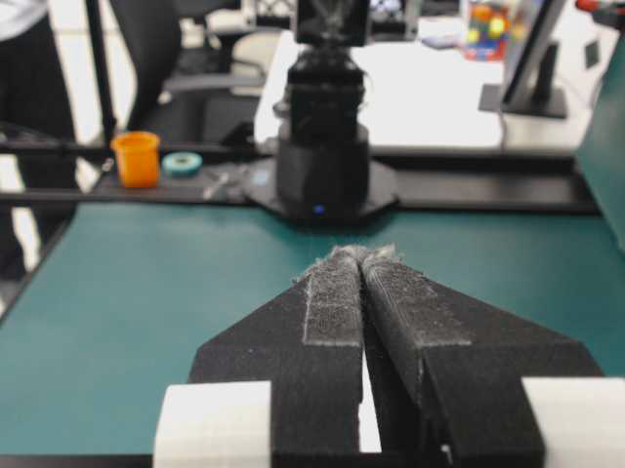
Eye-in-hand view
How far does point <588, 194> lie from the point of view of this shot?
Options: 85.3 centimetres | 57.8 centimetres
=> 85.3 centimetres
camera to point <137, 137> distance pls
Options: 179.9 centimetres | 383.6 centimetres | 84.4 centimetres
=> 84.4 centimetres
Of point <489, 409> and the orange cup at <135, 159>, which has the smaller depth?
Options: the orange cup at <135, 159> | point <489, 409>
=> point <489, 409>
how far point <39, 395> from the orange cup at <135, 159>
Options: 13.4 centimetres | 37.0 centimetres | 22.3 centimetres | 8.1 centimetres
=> 37.0 centimetres
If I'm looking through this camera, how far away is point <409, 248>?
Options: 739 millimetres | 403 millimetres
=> 739 millimetres
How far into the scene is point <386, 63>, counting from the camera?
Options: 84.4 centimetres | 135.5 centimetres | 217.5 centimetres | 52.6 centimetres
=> 135.5 centimetres
